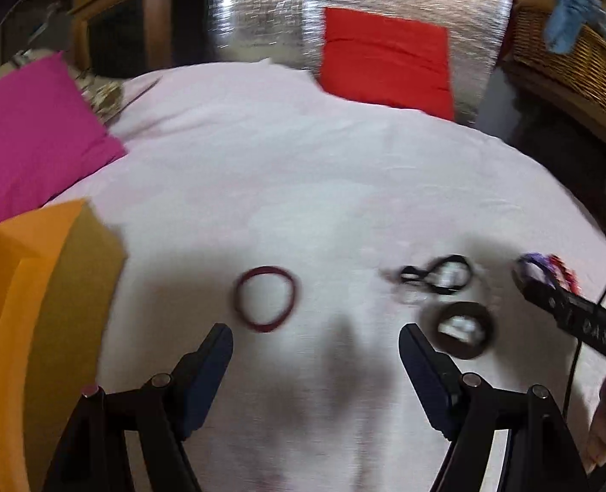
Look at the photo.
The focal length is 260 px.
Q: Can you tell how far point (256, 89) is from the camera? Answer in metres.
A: About 0.427 meters.
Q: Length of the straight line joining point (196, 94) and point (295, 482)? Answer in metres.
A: approx 0.552 meters
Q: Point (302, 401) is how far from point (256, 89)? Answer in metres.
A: Around 0.493 meters, point to point.
